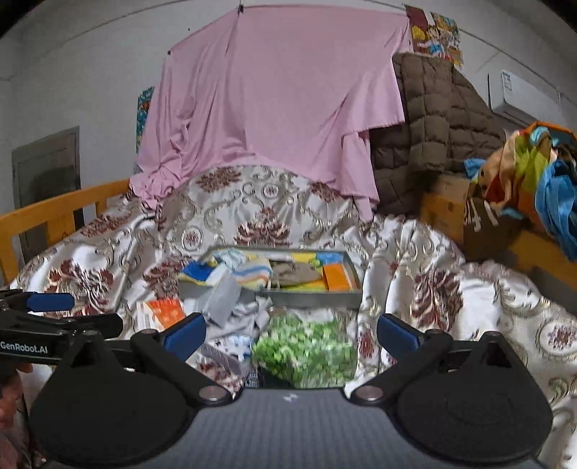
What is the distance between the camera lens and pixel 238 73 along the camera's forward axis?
1046 mm

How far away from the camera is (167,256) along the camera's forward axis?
615 mm

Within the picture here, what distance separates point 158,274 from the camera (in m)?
0.551

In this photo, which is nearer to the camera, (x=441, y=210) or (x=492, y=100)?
(x=441, y=210)

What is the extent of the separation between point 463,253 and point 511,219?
172 mm

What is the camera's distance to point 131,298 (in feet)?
1.483

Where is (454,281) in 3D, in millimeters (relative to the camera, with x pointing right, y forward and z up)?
(292, 416, -54)

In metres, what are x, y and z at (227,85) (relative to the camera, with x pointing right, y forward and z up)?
(-0.305, 1.071, 0.786)

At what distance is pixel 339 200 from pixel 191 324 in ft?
2.617

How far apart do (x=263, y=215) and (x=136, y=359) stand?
723 millimetres

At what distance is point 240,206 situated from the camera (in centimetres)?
78.7

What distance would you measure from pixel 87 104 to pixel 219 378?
1741mm

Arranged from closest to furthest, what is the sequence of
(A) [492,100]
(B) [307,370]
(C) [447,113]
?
(B) [307,370], (C) [447,113], (A) [492,100]

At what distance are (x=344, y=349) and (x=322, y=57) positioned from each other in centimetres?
127.7

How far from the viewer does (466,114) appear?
71.8 cm

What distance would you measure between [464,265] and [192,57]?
144.8cm

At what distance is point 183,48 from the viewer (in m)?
1.011

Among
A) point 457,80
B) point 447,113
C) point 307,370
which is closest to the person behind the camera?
point 307,370

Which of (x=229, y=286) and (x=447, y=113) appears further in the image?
(x=447, y=113)

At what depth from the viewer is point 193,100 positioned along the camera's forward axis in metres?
1.100

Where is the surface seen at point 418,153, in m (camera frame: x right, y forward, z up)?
(0.383, 0.710, 0.298)

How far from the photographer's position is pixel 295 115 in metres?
1.114

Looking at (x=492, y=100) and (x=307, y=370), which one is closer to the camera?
(x=307, y=370)
